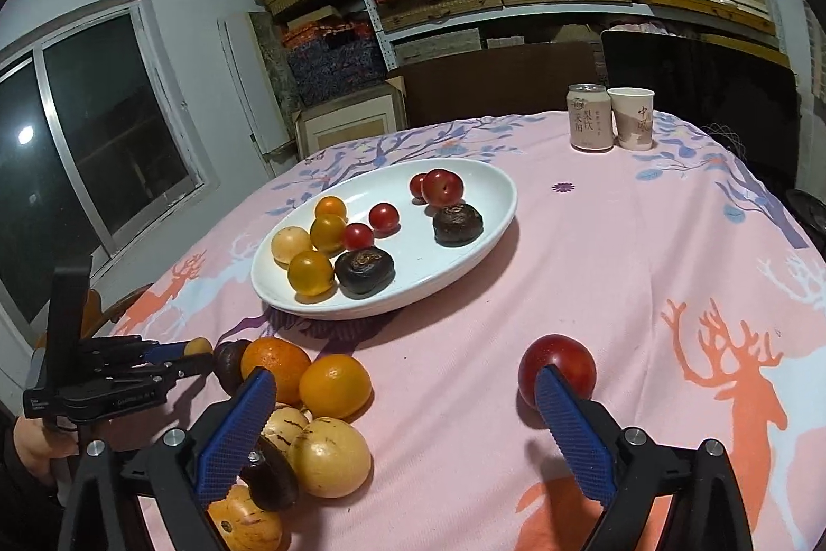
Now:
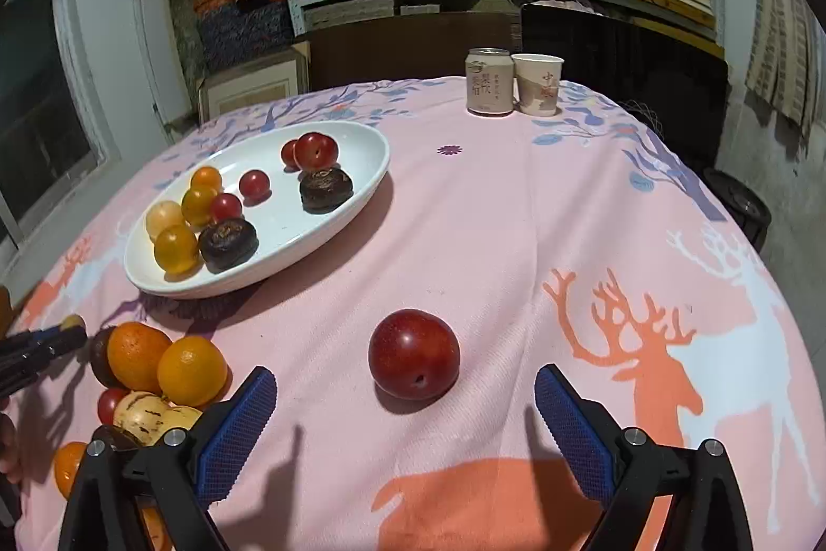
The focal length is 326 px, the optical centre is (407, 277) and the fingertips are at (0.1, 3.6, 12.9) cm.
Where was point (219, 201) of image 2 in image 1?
[351, 231]
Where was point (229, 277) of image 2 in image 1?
[374, 302]
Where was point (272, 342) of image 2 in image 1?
[416, 363]
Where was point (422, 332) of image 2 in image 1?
[569, 353]
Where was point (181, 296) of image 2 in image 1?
[319, 316]
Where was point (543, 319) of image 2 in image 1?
[662, 344]
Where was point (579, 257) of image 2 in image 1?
[688, 288]
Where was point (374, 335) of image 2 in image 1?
[526, 356]
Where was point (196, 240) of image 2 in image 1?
[332, 266]
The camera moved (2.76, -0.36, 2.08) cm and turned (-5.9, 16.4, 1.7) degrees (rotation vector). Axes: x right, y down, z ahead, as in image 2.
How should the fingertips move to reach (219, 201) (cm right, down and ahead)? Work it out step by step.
In image 1: (351, 231)
Lens distortion: too large to triangulate
Depth by eye ≈ 23.0 cm
Right of the camera ≈ -15.4 cm
Down from the camera ≈ -6.2 cm
From the fingertips = (right, down, depth) − fingertips = (-15.4, -6.2, 23.0) − (0.1, 3.6, 12.9) = (-15.5, -9.8, 10.1) cm
Between the fingers? no
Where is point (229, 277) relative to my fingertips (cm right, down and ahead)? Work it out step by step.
In image 1: (374, 302)
Lens distortion: too large to triangulate
Depth by eye ≈ 16.1 cm
Right of the camera ≈ -9.8 cm
Down from the camera ≈ 0.0 cm
From the fingertips = (right, down, depth) − fingertips = (-9.8, 0.0, 16.1) − (0.1, 3.6, 12.9) = (-9.9, -3.6, 3.2) cm
Between the fingers? no
